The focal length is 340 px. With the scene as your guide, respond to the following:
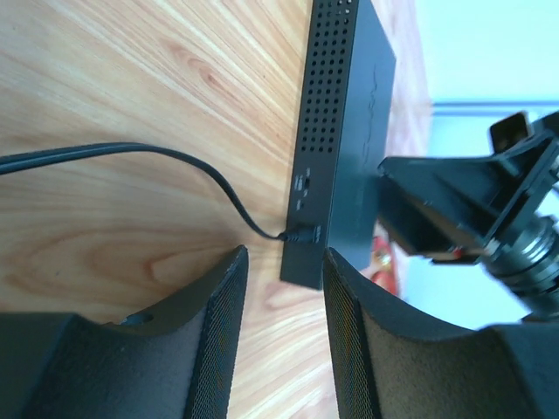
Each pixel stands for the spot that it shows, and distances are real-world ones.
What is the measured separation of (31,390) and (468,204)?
0.790 feet

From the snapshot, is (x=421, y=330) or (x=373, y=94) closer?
(x=421, y=330)

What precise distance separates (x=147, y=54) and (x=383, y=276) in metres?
0.403

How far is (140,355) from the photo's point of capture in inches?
1.79

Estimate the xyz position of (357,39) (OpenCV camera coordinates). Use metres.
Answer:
(0.037, -0.088, 0.174)

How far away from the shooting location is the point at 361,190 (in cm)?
21.6

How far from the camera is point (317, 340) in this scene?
0.257 metres

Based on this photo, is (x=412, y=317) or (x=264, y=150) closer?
(x=412, y=317)

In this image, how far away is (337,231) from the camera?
0.187 m

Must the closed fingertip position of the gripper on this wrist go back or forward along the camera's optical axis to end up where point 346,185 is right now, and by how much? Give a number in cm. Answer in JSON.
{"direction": "forward", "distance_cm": 3.9}

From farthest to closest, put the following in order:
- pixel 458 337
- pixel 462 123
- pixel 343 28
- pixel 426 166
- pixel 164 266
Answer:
pixel 462 123 > pixel 426 166 > pixel 343 28 > pixel 164 266 > pixel 458 337

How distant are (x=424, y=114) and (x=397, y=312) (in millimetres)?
608

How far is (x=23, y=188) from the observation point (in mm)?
74

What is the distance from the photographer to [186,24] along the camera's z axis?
0.354ft

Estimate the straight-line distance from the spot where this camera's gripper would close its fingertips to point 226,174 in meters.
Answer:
0.044

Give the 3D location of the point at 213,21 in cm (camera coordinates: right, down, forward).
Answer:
(-2.5, -6.7, 11.8)

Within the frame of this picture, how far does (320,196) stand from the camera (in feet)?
0.578

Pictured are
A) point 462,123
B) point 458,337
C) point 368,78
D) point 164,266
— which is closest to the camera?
point 458,337

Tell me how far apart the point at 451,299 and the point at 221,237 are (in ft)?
2.164

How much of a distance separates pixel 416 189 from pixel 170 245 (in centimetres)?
16.4

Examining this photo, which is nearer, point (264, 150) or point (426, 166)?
point (264, 150)

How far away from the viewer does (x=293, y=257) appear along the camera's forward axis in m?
0.182

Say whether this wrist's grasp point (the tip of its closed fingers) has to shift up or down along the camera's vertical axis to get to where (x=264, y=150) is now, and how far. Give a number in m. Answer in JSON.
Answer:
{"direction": "up", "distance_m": 0.049}

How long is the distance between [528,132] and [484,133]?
46.7cm

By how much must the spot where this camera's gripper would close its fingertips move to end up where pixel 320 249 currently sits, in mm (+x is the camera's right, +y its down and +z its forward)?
(19, -1, 26)

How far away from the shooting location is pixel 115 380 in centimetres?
4.5

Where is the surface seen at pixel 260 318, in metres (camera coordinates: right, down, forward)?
(-0.013, 0.055, 0.176)
